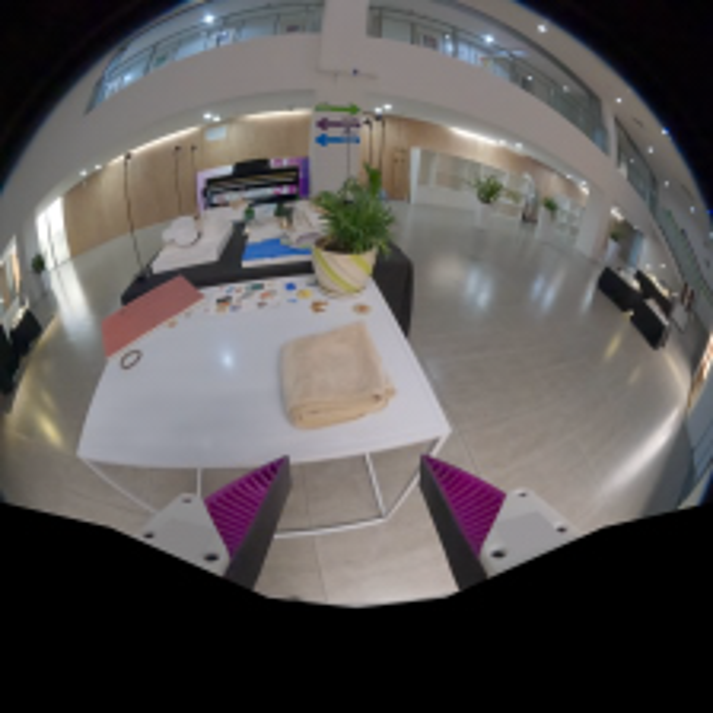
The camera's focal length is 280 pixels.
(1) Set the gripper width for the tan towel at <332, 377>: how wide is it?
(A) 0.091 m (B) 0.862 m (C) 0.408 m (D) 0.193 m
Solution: (D) 0.193 m
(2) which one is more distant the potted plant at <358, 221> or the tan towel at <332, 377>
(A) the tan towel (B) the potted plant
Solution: (B) the potted plant
